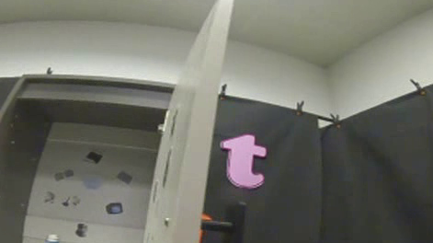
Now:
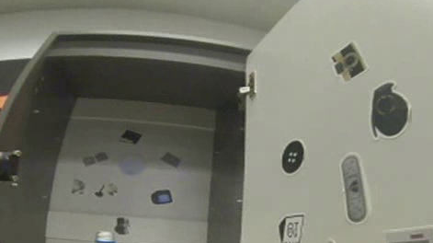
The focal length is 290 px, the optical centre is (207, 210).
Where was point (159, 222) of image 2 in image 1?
[111, 228]
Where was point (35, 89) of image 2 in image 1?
[10, 124]
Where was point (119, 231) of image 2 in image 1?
[79, 234]
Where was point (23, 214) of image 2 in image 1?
[2, 218]
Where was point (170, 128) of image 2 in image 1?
[127, 149]
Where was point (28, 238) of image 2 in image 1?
[5, 236]
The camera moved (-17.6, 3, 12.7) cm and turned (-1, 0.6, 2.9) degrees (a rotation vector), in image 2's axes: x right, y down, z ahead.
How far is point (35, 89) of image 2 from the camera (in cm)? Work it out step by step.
Match in image 1: (10, 124)
Lens distortion: too large to triangulate
Depth by eye ≈ 40.6 cm
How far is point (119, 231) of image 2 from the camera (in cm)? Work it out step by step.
Match in image 1: (79, 234)
Lens distortion: too large to triangulate
Depth by eye ≈ 67.7 cm
